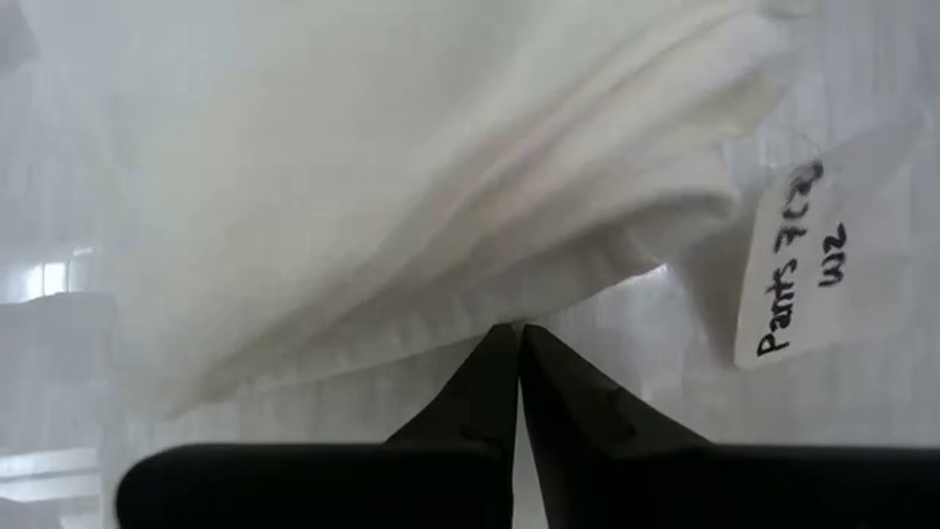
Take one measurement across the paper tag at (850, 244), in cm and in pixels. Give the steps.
True size ≈ 3.4 cm
Edges: (752, 238), (909, 248)
Size in the image = √((909 - 752)² + (248 - 238)²) = 157 px
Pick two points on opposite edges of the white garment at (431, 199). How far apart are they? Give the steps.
True size ≈ 14.8 cm
Edges: (109, 199), (733, 199)
Size in the image = 733 - 109 = 624 px
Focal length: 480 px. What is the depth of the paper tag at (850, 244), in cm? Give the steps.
Depth = focal length × true size / size in the image = 480 × 3.4 / 157 = 10.4 cm
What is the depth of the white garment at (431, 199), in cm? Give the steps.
Depth = focal length × true size / size in the image = 480 × 14.8 / 624 = 11.4 cm
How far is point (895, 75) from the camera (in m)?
0.105
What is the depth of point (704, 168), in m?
0.107
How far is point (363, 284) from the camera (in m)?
0.108
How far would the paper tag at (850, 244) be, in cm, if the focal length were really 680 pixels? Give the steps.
Depth = focal length × true size / size in the image = 680 × 3.4 / 157 = 14.7 cm
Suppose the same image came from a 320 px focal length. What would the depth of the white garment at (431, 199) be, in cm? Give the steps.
Depth = focal length × true size / size in the image = 320 × 14.8 / 624 = 7.6 cm
